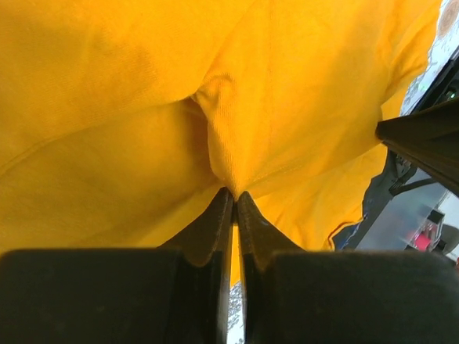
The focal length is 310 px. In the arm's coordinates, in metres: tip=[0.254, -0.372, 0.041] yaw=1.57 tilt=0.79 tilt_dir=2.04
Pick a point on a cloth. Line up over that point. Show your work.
Cloth: pixel (152, 89)
Where the gripper would land: (211, 179)
Error right in the picture ≈ -0.030 m
Error up in the picture ≈ 0.058 m
Picture right, in the arm's axes = (cos(yaw), sin(yaw)) = (cos(1.57), sin(1.57)) = (0.001, 1.000)
Picture up, in the arm's axes = (-sin(yaw), cos(yaw)) = (-1.000, 0.001)
Move = error right × picture right + error up × picture up = -0.030 × (0.001, 1.000) + 0.058 × (-1.000, 0.001) = (-0.058, -0.030) m
New position = tip + move = (0.254, -0.372) + (-0.058, -0.030) = (0.196, -0.402) m
Distance to move = √((-0.058)² + (-0.030)²) = 0.065 m
Lined up already (within 0.02 m)? 0.065 ≥ 0.02, so no
